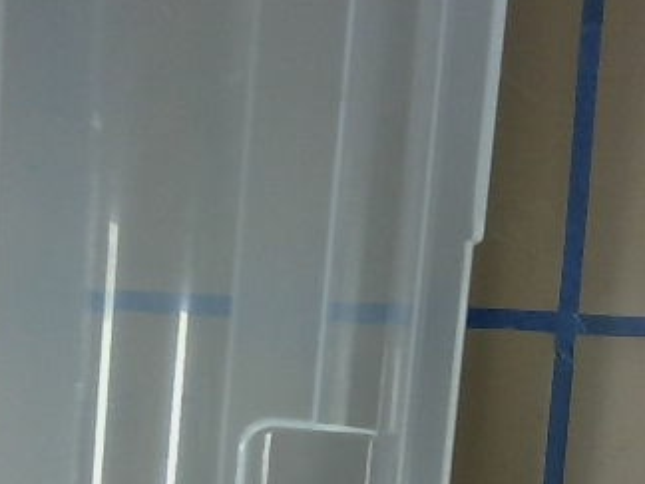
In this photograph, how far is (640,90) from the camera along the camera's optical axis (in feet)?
1.419

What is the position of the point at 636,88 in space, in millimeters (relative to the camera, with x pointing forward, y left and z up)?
(432, -144, 70)

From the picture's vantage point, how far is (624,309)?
438mm

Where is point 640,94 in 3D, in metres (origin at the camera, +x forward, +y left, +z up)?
(0.432, -0.146, 0.067)

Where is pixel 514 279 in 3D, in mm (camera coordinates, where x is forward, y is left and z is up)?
(432, -90, -18)

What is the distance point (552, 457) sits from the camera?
43.8 centimetres

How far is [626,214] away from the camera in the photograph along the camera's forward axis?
435 millimetres

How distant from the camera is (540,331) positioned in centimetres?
43.4

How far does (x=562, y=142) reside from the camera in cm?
43.0

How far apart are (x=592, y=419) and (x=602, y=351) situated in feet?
0.109

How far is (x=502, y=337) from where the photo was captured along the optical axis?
432 millimetres

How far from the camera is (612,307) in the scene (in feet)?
1.433

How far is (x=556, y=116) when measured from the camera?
42.9 centimetres
